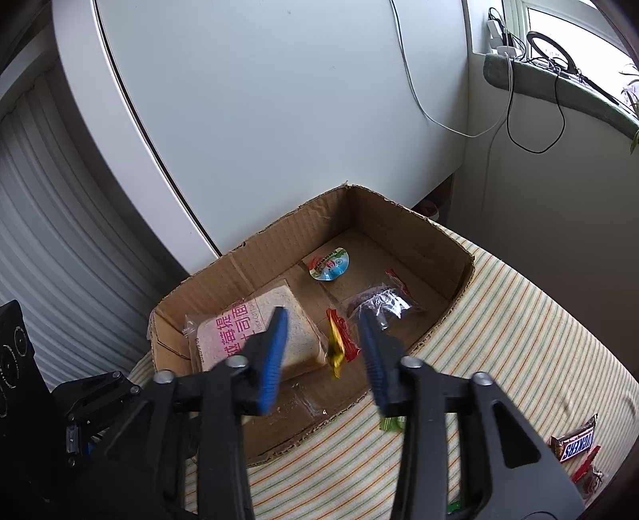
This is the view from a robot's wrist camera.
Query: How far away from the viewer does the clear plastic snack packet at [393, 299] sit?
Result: About 19.7 centimeters
